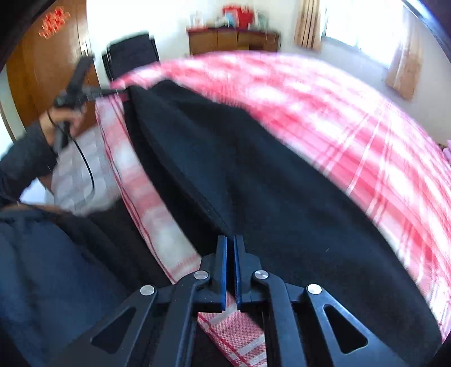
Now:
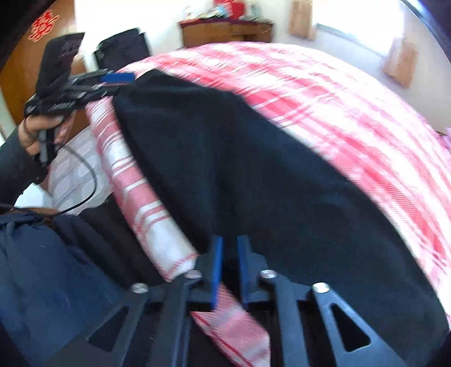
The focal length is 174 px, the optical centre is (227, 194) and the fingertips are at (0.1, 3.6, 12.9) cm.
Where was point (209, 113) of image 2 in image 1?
[217, 125]
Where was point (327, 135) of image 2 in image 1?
[326, 149]
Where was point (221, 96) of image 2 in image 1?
[229, 109]
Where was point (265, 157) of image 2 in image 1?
[267, 170]
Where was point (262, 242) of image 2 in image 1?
[261, 247]
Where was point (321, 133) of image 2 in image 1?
[321, 147]
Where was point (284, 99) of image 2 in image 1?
[287, 114]
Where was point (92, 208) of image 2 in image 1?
[99, 209]
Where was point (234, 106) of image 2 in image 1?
[240, 120]
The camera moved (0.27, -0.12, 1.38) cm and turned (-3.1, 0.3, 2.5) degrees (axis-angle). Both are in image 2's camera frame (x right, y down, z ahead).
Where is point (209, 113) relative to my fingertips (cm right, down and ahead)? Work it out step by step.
Match in image 1: (217, 125)
Lens distortion: small
Corrected for the turn = (217, 125) rotated by (3.1, -0.3, -2.5) degrees = (213, 114)
Shift in x = 213 - 209 = 4 px, too small to triangulate
Estimated depth: about 20.4 cm
Right of the camera: about -2.3 cm
Down from the camera: about -10.3 cm
Offset = (right, down, depth) - fingertips = (-2.3, -10.3, 20.4) - (0.1, 3.6, 12.9) = (-2.4, -13.9, 7.5) cm
Would the fingertips close on that exact spot? no
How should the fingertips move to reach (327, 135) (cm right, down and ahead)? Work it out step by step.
Match in image 1: (326, 149)
Lens distortion: too large to triangulate
Estimated depth: about 20.6 cm
Right of the camera: about 14.1 cm
Down from the camera: about -8.3 cm
Offset = (right, down, depth) - fingertips = (14.1, -8.3, 20.6) - (0.1, 3.6, 12.9) = (14.0, -11.9, 7.7) cm
Would the fingertips close on that exact spot? no
